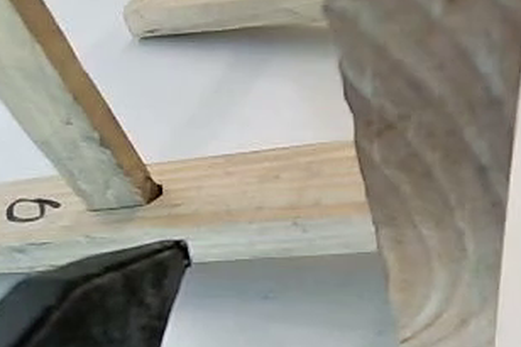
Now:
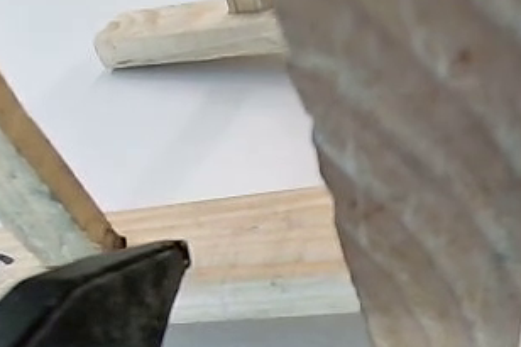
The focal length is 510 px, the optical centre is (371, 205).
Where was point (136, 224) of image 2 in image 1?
[171, 173]
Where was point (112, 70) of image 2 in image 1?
[139, 38]
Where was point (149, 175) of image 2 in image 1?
[176, 135]
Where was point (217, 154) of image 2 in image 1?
[238, 118]
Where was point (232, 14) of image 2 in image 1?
out of view
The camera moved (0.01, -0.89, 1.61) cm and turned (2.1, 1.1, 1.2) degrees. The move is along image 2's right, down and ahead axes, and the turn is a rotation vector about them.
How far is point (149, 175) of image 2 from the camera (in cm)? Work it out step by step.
In image 1: (176, 135)
Lens distortion: small
Corrected for the turn = (176, 135) rotated by (-2.1, -1.1, -1.2) degrees = (164, 158)
Shift in y = 158 - 175 = -17 px
Pixels from centre = 158 - 205 = -47 px
Depth = (focal length * move down - pixels from centre * move ahead) / shift = (510 * (-0.89) - (-47) * 1.61) / (-17) = (-453.9 - (-75.67)) / (-17) = -378.23 / (-17) = 22.2 cm
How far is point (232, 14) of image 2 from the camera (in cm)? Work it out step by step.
In image 1: out of view, so can't triangulate
Depth by eye ≈ 27.0 cm
